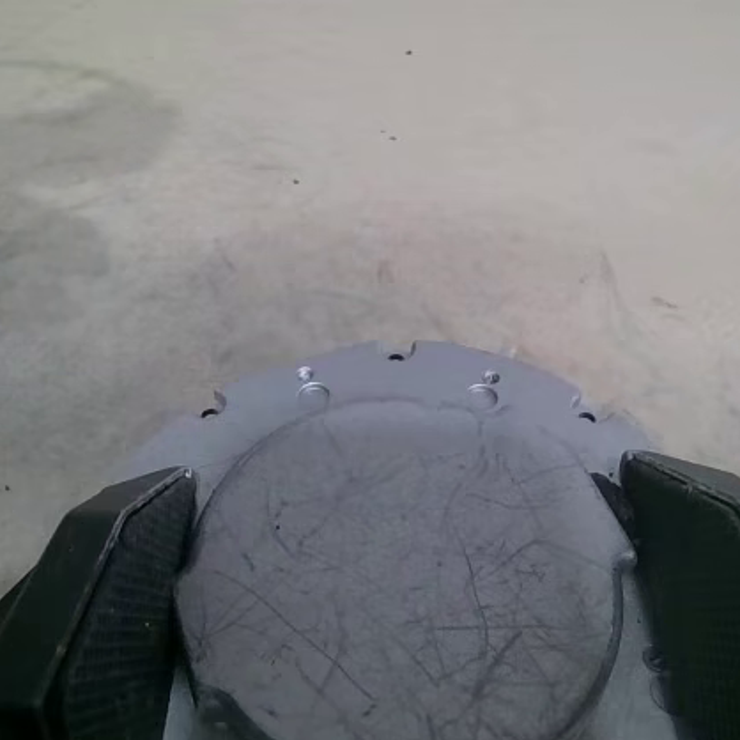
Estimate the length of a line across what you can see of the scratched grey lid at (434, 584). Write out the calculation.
Physical size ~ 5.6 cm
Opposite edges: (181, 580), (617, 587)
Size in pixels = sqrt((617 - 181)**2 + (587 - 580)**2) = 436 px
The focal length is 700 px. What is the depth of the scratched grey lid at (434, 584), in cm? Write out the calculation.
Distance from the camera = focal length * physical size / size in pixels = 700 * 5.6 / 436 = 9.0 cm
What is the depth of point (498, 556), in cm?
9.2
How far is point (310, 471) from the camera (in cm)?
10.1
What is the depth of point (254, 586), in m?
0.09
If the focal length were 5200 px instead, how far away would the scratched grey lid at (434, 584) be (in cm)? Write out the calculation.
Distance from the camera = focal length * physical size / size in pixels = 5200 * 5.6 / 436 = 66.8 cm
